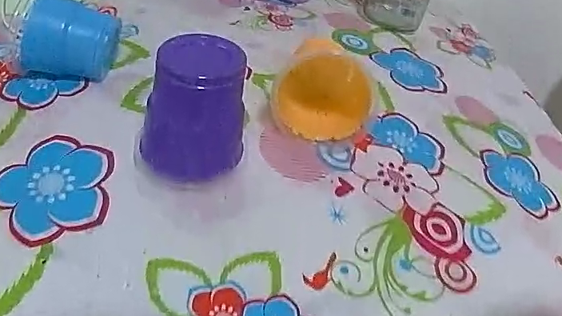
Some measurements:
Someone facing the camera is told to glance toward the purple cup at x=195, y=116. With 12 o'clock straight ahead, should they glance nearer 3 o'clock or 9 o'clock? 3 o'clock
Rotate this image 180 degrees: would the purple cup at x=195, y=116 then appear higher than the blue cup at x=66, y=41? yes
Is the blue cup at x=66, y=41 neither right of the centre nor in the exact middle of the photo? yes
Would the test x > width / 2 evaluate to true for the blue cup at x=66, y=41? no
